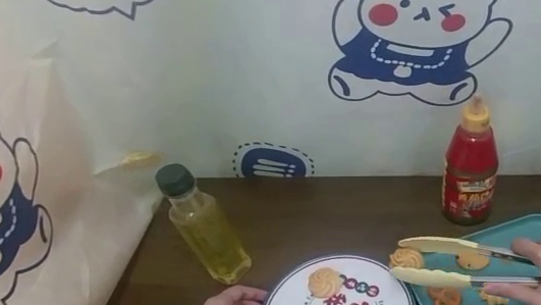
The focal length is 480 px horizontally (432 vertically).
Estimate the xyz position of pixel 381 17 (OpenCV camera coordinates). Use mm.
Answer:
(114, -155, 488)

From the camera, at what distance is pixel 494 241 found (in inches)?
21.40

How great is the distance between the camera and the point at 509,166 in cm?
63.3

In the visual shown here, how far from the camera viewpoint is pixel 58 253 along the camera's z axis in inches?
23.03

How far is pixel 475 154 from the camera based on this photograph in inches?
20.85

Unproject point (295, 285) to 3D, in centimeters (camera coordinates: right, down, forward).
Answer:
(3.1, 18.2, 59.0)

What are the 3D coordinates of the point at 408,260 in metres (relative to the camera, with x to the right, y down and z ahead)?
(0.156, 0.137, 0.526)

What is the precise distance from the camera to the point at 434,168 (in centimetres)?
67.1

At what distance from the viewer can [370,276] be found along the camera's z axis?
0.573 metres

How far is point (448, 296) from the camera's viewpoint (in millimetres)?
521

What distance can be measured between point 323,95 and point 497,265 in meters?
0.313

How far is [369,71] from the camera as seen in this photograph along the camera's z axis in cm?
54.6

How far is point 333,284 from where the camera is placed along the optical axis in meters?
0.576
